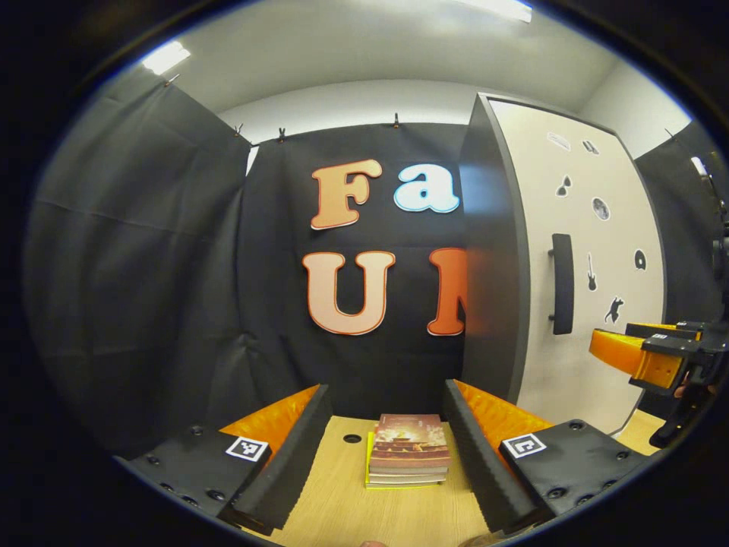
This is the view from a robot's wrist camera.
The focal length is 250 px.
What distance separates the point at (553, 238) from the camera?
Options: 509 mm | 258 mm | 131 mm
=> 258 mm
distance camera the point at (481, 234)
Options: 455 mm | 976 mm
=> 455 mm
How far is the point at (412, 182) from me, looking through this camera?
Options: 794 mm | 1668 mm
=> 794 mm
